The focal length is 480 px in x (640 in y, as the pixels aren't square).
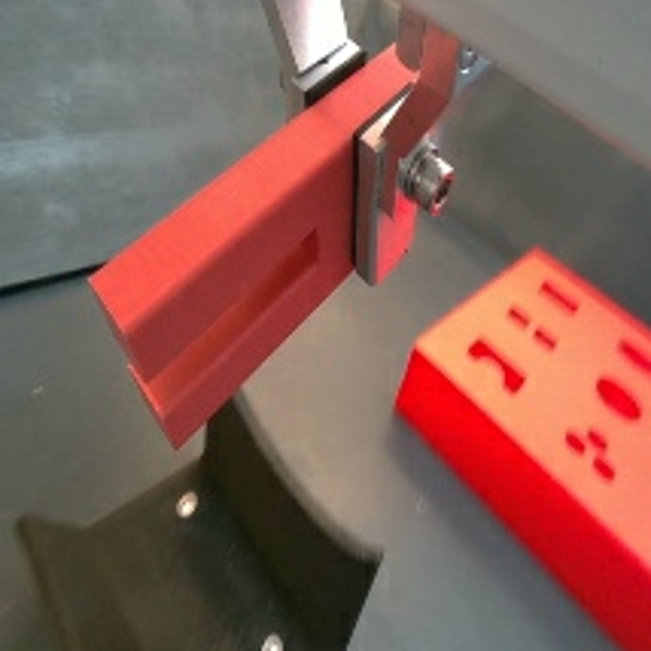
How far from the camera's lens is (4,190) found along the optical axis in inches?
13.47

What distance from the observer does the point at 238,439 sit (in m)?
0.26

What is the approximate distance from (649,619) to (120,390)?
33.8 cm

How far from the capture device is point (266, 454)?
0.785ft

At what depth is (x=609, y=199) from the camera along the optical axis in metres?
0.49

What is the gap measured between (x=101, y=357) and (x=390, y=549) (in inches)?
8.50

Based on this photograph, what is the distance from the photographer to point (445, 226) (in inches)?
23.27

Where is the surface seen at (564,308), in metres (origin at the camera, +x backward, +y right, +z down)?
(-0.428, 0.218, -0.011)

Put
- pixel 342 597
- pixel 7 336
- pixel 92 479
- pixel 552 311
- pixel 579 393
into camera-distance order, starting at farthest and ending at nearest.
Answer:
pixel 552 311, pixel 579 393, pixel 7 336, pixel 92 479, pixel 342 597

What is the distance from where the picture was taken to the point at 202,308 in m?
0.10

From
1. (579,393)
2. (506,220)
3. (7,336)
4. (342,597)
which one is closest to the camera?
(342,597)

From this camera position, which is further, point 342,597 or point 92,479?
point 92,479

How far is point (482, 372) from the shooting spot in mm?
336

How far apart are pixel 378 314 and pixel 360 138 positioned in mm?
328

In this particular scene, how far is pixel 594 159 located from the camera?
0.50 m

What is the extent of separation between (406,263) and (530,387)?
20.1 centimetres

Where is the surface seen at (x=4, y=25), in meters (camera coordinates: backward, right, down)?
(-0.355, -0.241, -0.169)

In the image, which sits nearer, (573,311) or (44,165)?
(44,165)

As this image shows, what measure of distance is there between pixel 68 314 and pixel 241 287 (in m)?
0.29

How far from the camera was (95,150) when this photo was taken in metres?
0.39

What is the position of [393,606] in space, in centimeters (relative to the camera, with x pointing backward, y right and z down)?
(-26.9, 3.9, 12.0)

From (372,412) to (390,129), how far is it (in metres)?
0.26

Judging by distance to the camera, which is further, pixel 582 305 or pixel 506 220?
pixel 506 220
